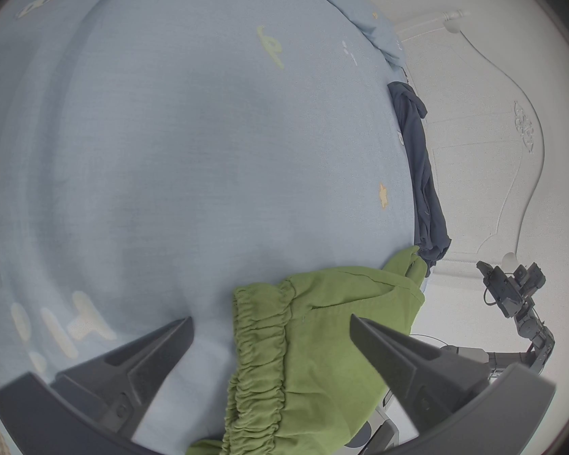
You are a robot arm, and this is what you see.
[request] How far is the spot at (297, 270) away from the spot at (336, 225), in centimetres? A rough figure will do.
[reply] About 6 cm, straight-line.
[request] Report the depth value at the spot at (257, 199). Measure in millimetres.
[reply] Somewhere near 100 mm.
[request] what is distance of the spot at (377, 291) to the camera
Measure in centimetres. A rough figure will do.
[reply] 15 cm.
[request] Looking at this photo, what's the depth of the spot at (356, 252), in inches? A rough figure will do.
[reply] 7 in or so.
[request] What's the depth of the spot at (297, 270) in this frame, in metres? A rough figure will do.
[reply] Around 0.12 m.
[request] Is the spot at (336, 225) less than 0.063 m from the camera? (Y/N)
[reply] N
